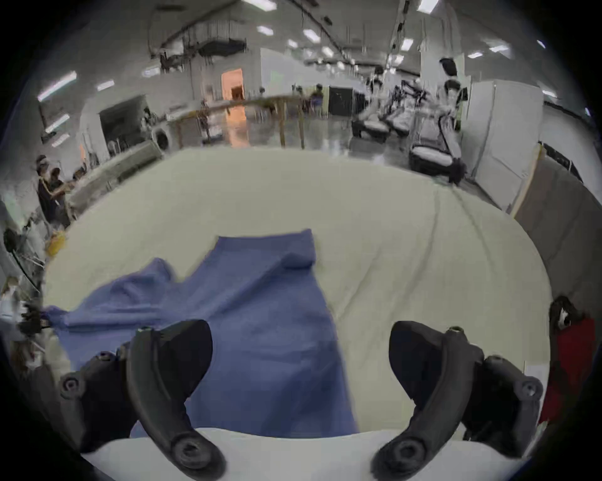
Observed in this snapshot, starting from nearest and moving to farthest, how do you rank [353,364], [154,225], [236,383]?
[236,383], [353,364], [154,225]

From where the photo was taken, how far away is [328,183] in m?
0.455

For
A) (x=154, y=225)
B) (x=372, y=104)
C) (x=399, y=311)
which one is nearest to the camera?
(x=399, y=311)

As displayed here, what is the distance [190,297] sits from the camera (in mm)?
203

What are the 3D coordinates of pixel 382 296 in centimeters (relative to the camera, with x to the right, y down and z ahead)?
(10.8, 7.4, 21.5)

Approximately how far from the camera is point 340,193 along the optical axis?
414 mm

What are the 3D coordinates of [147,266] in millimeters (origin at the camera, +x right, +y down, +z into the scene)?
(-275, 46, 237)

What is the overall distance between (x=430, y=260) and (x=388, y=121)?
14.067ft

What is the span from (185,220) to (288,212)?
0.233 metres

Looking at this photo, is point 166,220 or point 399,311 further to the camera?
point 166,220

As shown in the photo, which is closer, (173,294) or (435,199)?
(173,294)

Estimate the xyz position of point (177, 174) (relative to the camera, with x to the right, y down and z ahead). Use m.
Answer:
(-0.511, -0.276, 0.590)

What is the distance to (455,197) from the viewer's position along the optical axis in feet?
1.446

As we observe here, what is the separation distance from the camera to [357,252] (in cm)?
27.4

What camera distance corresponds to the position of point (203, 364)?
0.071 m

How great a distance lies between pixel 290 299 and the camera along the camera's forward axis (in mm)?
211

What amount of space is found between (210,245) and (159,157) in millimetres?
2073

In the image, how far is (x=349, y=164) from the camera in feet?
1.924

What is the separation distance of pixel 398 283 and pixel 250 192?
14.79 inches

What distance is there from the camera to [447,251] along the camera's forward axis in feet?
0.883

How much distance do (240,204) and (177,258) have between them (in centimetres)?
18.0

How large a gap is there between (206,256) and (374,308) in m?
0.260

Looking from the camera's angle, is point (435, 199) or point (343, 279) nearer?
point (343, 279)
